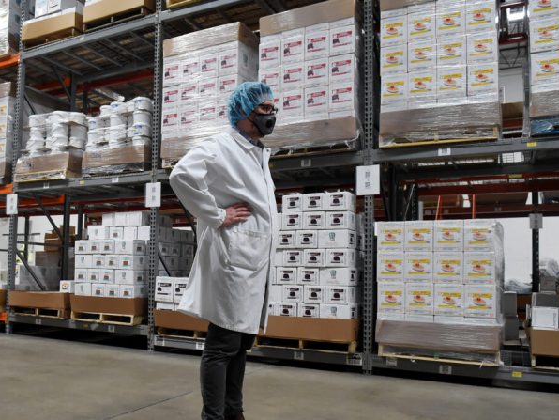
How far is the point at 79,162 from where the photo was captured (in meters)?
6.98

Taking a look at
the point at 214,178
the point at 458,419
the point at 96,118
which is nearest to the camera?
the point at 214,178

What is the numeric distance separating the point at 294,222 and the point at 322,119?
1.03 metres

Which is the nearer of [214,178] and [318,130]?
[214,178]

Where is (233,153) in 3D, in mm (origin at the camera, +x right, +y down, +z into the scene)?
(-223, -269, 2542)

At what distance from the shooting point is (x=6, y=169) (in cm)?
743

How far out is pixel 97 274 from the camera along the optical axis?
6439mm

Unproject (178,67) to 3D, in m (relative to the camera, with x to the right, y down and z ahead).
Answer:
(-1.14, -1.61, 5.96)

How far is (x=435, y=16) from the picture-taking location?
482cm

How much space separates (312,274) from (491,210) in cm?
632

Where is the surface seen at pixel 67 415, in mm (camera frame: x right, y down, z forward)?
(-1377, 1337, 3405)

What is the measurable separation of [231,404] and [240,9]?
16.8 feet

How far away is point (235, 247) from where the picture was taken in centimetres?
243

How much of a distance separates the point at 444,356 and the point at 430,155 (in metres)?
1.76

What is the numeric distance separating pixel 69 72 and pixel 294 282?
5.55 metres

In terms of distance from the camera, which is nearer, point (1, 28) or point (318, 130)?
point (318, 130)

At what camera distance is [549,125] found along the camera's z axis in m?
4.53

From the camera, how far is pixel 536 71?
4519mm

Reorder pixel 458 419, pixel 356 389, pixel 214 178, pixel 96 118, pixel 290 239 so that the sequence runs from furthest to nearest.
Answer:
pixel 96 118 → pixel 290 239 → pixel 356 389 → pixel 458 419 → pixel 214 178

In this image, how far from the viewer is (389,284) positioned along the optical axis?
4818mm

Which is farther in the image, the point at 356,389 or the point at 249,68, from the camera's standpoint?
the point at 249,68

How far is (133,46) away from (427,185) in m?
4.76

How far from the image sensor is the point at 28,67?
8.16 m
